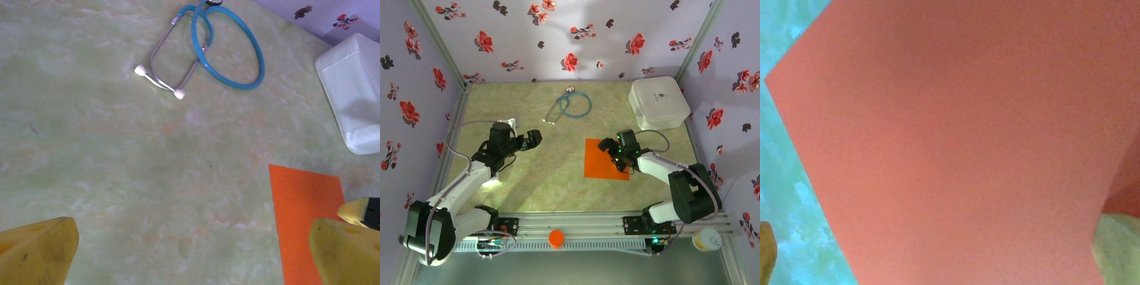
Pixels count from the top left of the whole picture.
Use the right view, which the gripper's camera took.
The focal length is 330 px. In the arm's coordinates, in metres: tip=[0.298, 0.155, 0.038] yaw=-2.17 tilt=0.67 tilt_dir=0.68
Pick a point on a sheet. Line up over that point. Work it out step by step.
Sheet: at (977, 112)
Going straight down, the gripper lands at: (982, 193)
Offset right in the picture: about -0.001 m
Offset up in the picture: about 0.028 m
Picture right, in the arm's axes = (cos(yaw), sin(yaw)) = (cos(-2.17), sin(-2.17)) = (-0.564, -0.826)
Picture up, in the arm's axes = (-sin(yaw), cos(yaw)) = (0.826, -0.564)
Move = offset right * picture right + offset up * picture up = -0.001 * (-0.564, -0.826) + 0.028 * (0.826, -0.564) = (0.024, -0.015) m
Goal = tip + move = (0.298, 0.155) + (0.024, -0.015) = (0.322, 0.140) m
Length of the move = sqrt(0.024^2 + (-0.015)^2) = 0.028 m
Lined up already (within 0.02 m)? 0.028 >= 0.02, so no
